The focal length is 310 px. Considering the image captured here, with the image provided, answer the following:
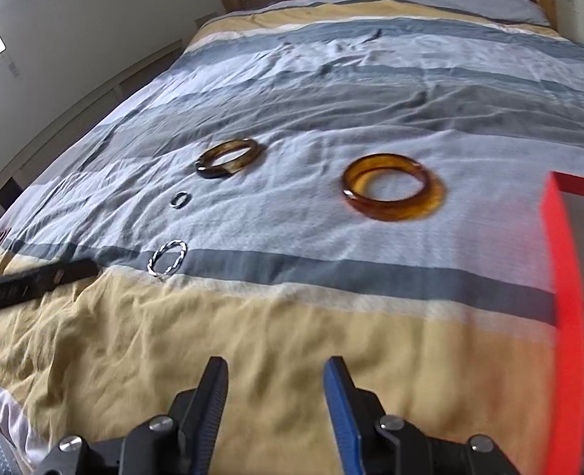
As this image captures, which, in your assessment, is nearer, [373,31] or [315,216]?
[315,216]

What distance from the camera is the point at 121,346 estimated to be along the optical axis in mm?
190

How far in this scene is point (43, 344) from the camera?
0.701ft

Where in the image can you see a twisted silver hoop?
[167,257]

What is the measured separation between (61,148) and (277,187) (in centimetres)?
147.9

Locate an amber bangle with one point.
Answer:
(392, 188)

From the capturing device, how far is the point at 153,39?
1566 mm

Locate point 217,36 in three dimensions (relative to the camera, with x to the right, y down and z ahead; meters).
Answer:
(-0.313, -0.915, 1.155)

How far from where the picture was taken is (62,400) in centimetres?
16.5

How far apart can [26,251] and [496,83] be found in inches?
30.48

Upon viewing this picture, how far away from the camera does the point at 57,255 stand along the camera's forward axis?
0.314 m

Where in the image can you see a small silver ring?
(180, 199)

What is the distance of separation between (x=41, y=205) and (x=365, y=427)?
2.118 ft

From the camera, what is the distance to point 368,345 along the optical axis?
0.152 m

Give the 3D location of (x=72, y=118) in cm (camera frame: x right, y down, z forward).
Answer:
(-107.5, -64.9, 119.7)

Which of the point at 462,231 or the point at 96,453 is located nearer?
the point at 96,453

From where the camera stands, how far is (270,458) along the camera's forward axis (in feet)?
0.389

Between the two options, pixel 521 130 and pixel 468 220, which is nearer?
pixel 468 220

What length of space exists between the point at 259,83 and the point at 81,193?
364mm

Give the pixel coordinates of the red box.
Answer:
(565, 297)

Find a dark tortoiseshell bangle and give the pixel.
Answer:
(228,159)

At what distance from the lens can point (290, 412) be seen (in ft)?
0.451
